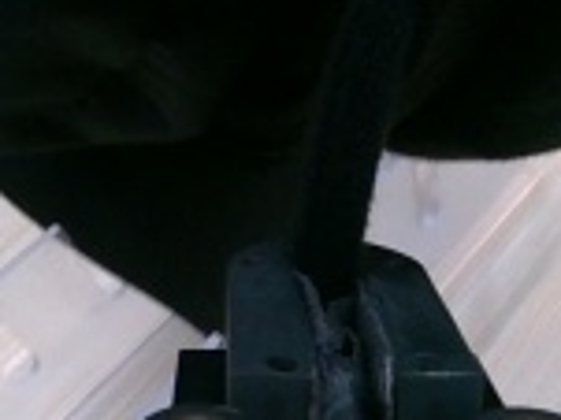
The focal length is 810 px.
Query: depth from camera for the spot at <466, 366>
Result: 82 millimeters, roughly.
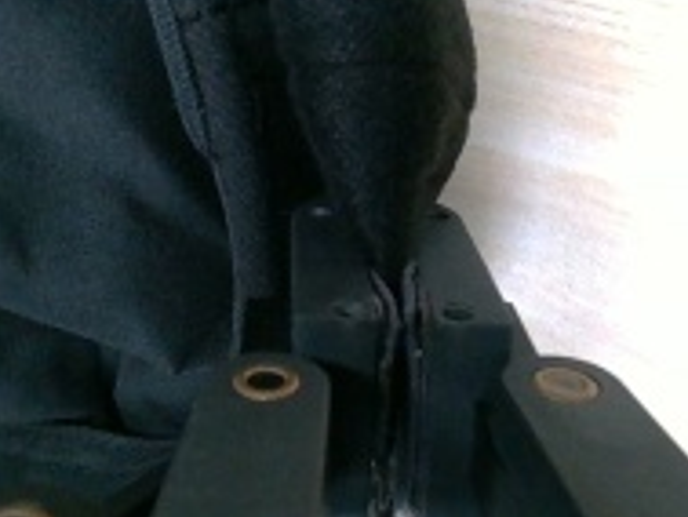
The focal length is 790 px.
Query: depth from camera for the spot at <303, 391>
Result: 74 millimeters, roughly.
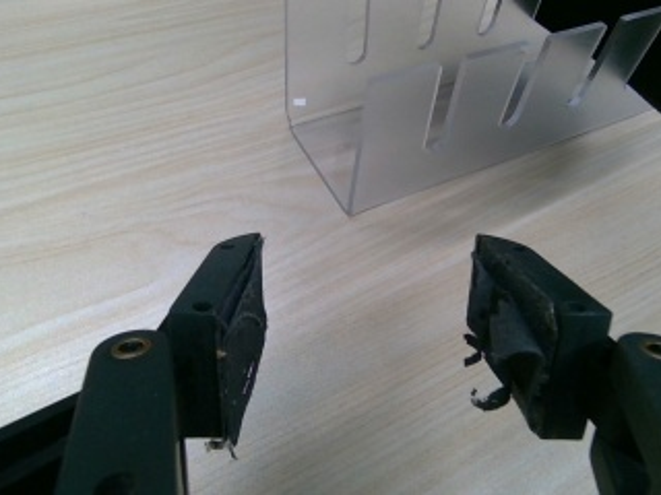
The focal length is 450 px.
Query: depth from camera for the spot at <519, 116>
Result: 194 millimeters, roughly.
